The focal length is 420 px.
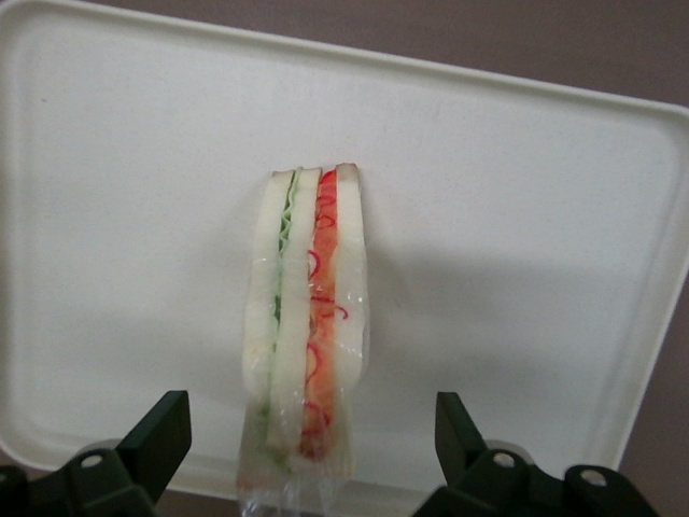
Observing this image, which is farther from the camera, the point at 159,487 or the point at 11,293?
the point at 11,293

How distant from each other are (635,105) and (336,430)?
0.707 ft

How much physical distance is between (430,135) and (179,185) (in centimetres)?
13.9

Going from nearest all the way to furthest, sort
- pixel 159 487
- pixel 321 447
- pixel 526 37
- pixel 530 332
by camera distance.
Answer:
pixel 159 487
pixel 321 447
pixel 526 37
pixel 530 332

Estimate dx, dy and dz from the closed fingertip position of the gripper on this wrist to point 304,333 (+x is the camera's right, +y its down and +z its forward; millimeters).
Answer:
(-5, -25, 1)

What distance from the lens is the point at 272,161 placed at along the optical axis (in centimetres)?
22.5

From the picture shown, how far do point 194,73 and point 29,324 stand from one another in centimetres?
17.8

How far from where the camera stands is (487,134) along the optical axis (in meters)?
0.22

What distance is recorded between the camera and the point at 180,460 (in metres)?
0.14

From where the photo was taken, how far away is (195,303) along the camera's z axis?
0.798ft

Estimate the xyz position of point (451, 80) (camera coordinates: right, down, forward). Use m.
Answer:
(0.054, -0.095, 0.214)

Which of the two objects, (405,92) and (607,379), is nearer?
(405,92)

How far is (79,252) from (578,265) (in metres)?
0.28

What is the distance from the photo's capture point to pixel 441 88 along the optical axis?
0.705 ft

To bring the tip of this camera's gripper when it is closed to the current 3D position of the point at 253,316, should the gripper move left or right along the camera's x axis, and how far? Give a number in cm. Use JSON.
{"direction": "left", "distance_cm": 2.6}

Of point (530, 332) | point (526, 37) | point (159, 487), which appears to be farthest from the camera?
point (530, 332)

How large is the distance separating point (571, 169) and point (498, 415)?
0.15 metres

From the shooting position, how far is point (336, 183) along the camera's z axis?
0.21m

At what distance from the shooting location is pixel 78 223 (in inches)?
9.26

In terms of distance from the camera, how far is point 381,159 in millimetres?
224

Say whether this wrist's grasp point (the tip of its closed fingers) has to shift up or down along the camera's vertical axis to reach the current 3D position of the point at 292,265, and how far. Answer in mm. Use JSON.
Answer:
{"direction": "up", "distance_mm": 52}

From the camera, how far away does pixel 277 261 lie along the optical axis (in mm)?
181

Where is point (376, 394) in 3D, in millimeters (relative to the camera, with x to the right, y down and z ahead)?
(17, 79, 253)

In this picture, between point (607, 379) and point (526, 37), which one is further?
point (607, 379)

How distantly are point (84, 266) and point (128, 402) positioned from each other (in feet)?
0.29

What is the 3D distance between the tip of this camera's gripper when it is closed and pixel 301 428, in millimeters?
15

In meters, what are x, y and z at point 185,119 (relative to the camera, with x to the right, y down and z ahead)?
(-0.086, -0.077, 0.222)
